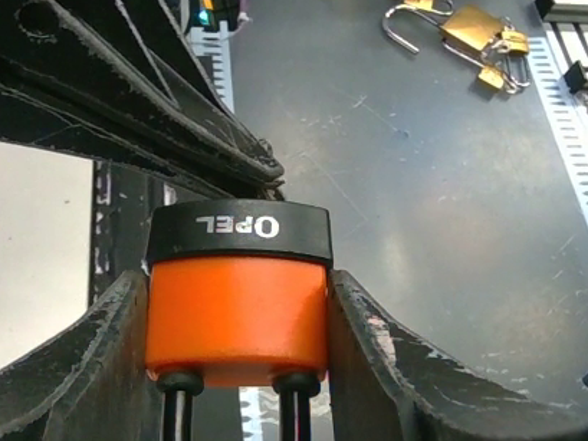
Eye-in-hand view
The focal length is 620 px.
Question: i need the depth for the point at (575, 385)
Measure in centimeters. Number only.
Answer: 54.6

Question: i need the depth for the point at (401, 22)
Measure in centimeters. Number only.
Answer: 69.2

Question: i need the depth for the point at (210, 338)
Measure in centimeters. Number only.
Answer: 9.9

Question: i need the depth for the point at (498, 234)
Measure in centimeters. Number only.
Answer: 59.6

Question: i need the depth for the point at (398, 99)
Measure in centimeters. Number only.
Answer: 64.5

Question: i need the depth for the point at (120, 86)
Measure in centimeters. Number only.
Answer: 14.6

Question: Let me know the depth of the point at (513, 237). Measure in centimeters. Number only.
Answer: 59.9

